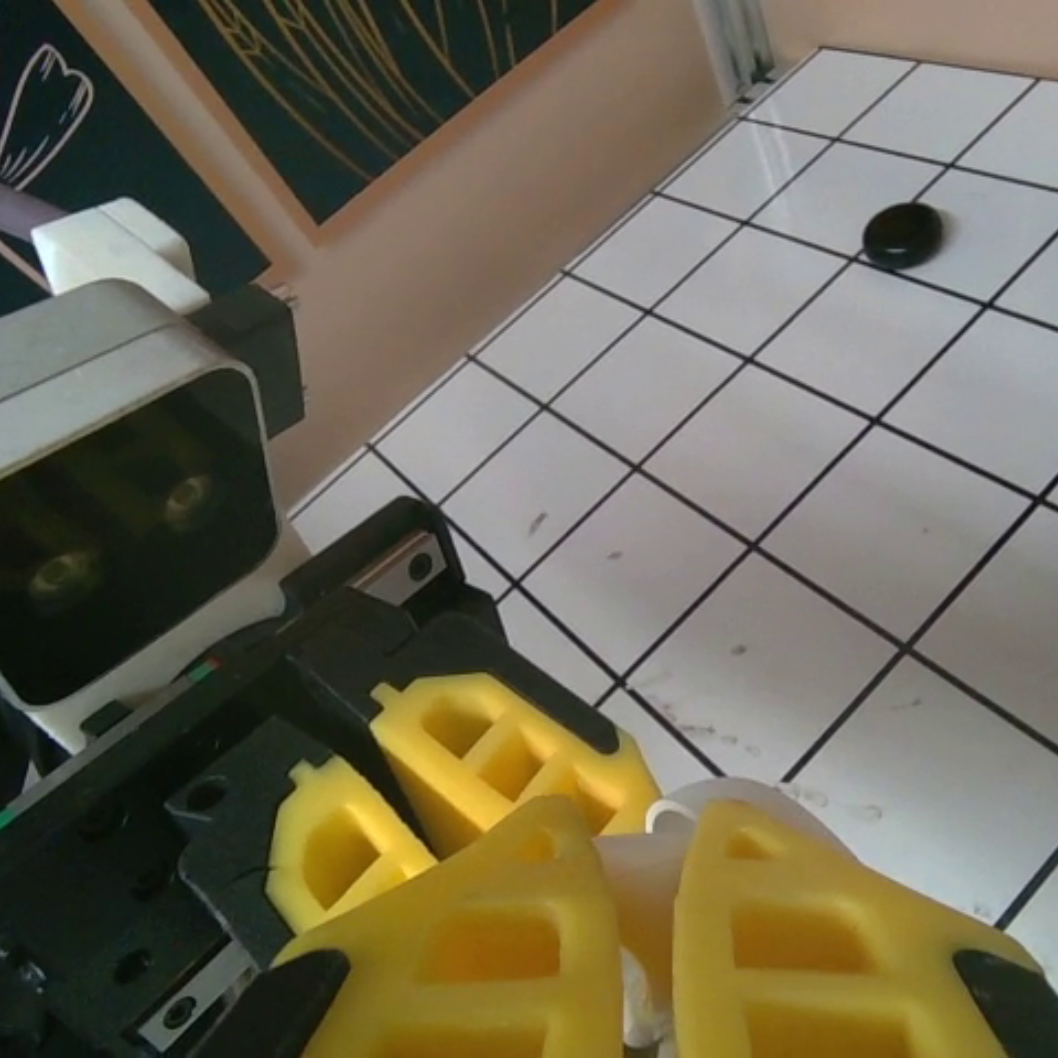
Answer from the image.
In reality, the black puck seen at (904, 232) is 5 centimetres wide.
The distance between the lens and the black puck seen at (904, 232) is 54 centimetres.
